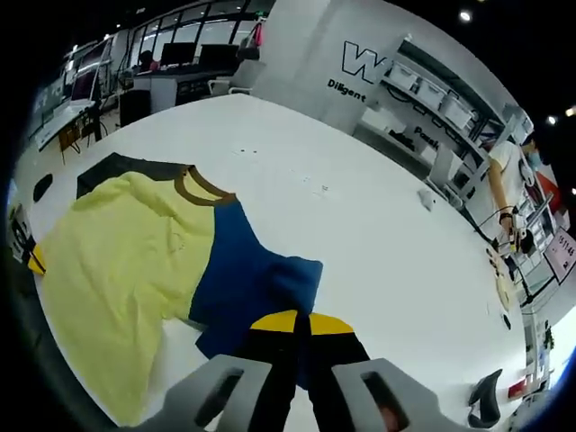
I'd like to know which is nearer the camera: point x=303, y=128 or point x=303, y=86. Tell me briefly.
That's point x=303, y=128.

whats closer to the camera point x=326, y=78 or point x=439, y=300
Tell me briefly.
It looks like point x=439, y=300 is nearer.

In terms of distance from the camera, does point x=243, y=216 exceed point x=279, y=130?
No

Depth to point x=382, y=98, please. Tell me briefly.
1.84 m or so.

Now find how far point x=382, y=98 is from point x=439, y=300. Tell me briefly.
The distance is about 2.44 m.

